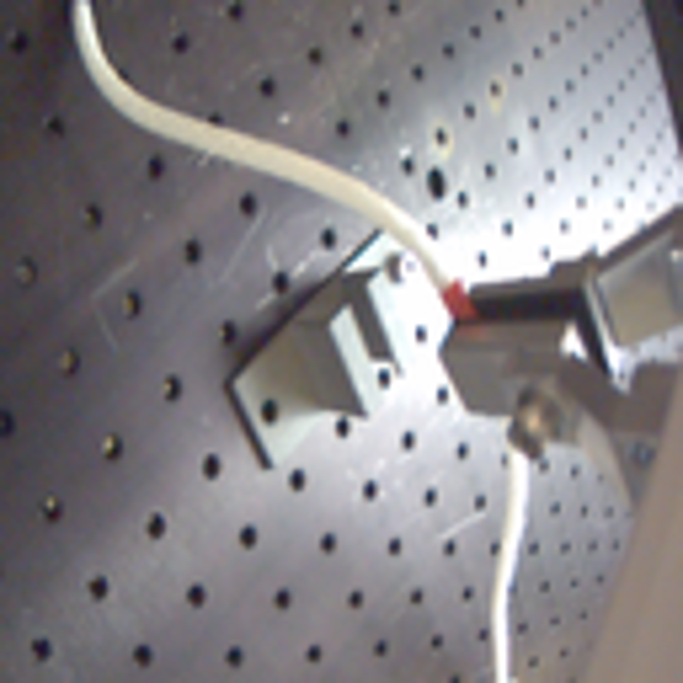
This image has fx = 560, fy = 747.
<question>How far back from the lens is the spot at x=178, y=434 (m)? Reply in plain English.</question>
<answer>The depth of the spot at x=178, y=434 is 0.180 meters.</answer>
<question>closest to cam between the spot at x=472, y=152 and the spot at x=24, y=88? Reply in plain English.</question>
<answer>Of the spot at x=24, y=88 and the spot at x=472, y=152, the one nearer the lens is the spot at x=24, y=88.</answer>
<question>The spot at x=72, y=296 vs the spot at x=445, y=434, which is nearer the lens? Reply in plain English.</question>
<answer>Of the spot at x=72, y=296 and the spot at x=445, y=434, the one in front from the camera's view is the spot at x=72, y=296.</answer>
